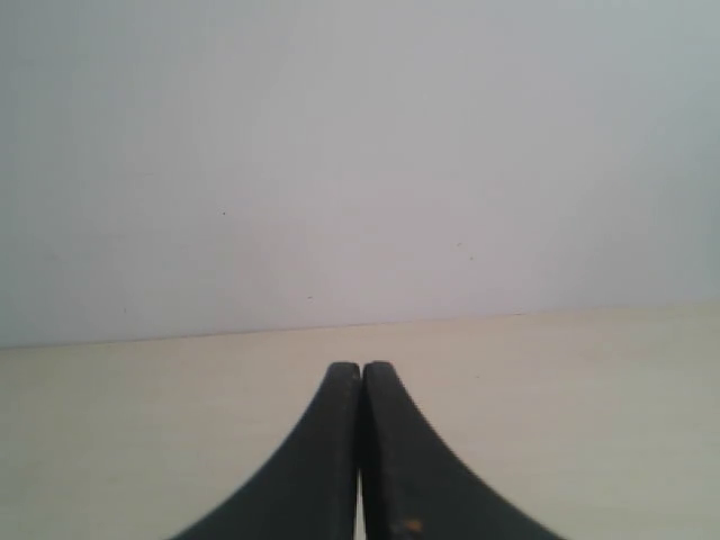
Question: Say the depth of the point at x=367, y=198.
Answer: Its depth is about 67.1 centimetres.

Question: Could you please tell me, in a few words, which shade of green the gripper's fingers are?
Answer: They are black, not green.

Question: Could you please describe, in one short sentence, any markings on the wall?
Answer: The wall is mostly plain with a few tiny dark specks.

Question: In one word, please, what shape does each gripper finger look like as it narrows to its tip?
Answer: Triangular

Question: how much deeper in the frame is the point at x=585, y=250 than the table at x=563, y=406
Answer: 16.6 centimetres.

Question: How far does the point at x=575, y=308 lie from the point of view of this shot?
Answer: About 70.6 centimetres.

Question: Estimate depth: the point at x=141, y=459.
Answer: I'd estimate 49.4 centimetres.

